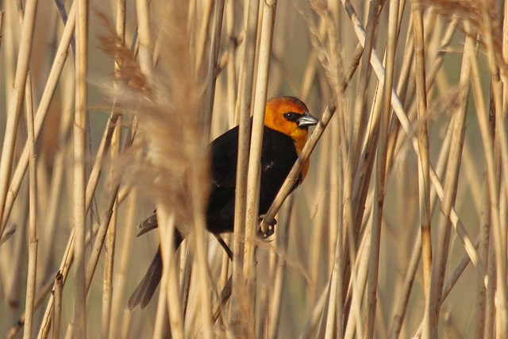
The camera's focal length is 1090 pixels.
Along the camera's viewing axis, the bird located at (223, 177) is 31.8in out.
